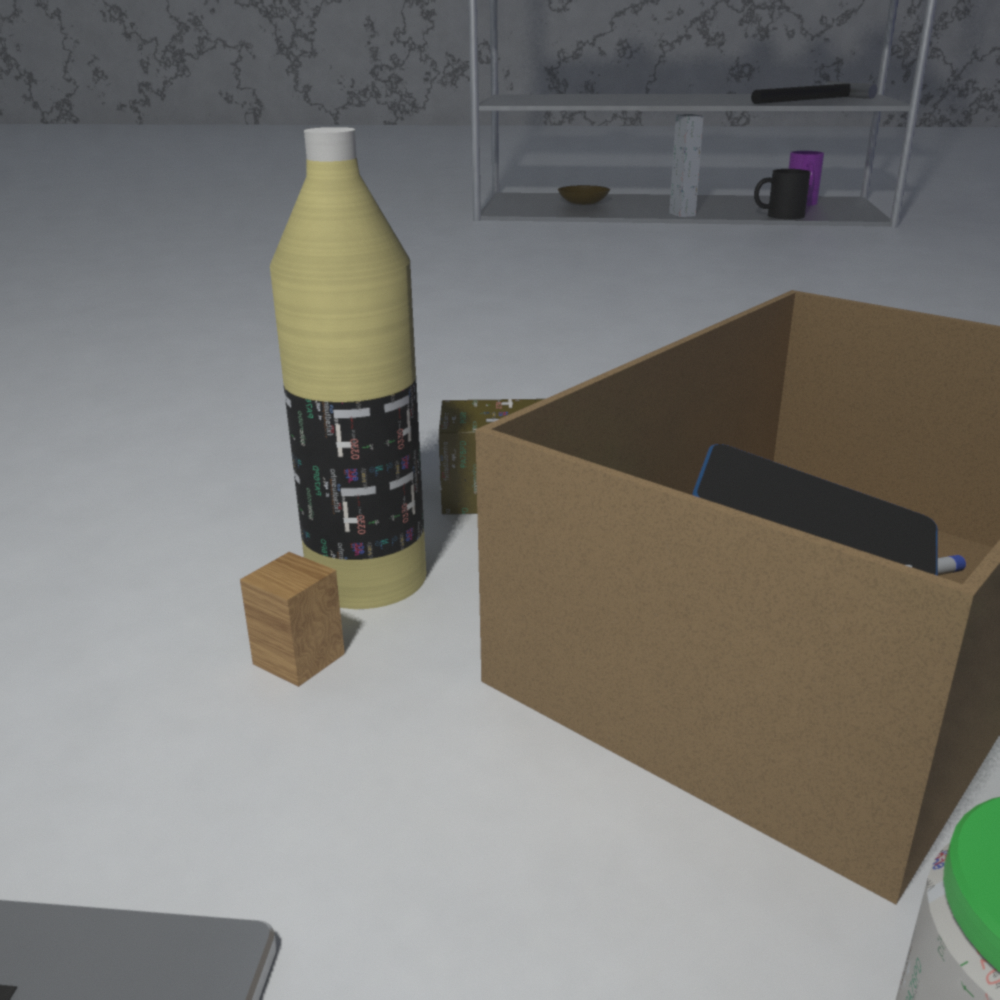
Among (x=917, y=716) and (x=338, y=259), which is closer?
(x=917, y=716)

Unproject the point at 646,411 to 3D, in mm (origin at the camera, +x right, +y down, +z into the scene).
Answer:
(98, -59, 650)

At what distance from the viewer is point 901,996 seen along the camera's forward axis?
0.339 meters

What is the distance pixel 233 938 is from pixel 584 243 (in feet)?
4.885

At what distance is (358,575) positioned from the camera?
2.183 feet

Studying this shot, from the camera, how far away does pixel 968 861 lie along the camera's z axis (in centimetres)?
30.5

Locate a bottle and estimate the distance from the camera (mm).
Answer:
(350, 380), 602 mm

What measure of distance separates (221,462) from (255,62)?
3.148 m

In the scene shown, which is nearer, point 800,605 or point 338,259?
point 800,605

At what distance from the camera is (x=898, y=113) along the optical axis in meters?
3.356

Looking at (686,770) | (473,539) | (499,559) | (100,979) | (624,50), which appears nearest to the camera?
(100,979)

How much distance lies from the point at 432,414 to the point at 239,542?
0.301 m

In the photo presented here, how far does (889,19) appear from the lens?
1928mm

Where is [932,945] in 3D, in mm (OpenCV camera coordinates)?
(138, 142, 309)

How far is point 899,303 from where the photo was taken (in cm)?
136.4

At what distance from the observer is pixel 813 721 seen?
17.51 inches

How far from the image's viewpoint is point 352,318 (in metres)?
0.585

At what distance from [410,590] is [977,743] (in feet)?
1.214
